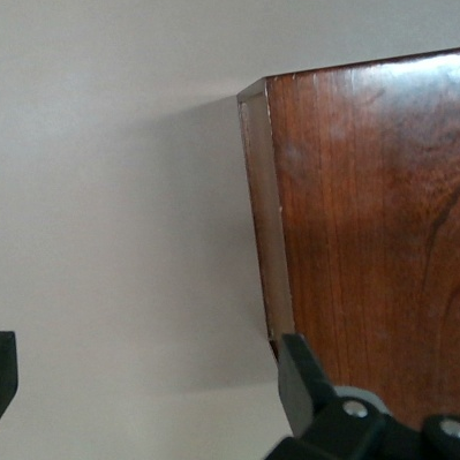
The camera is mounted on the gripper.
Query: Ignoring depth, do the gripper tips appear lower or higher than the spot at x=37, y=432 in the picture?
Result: In the picture, the gripper tips appear higher than the spot at x=37, y=432.
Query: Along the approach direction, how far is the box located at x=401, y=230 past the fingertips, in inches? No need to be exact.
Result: 9 in from the fingertips.
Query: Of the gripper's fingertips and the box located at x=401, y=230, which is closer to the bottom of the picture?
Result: The gripper's fingertips are nearer the bottom of the picture than the box located at x=401, y=230.
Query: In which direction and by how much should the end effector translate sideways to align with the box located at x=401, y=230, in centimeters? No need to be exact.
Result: 21 cm to the right to line up with the box located at x=401, y=230.
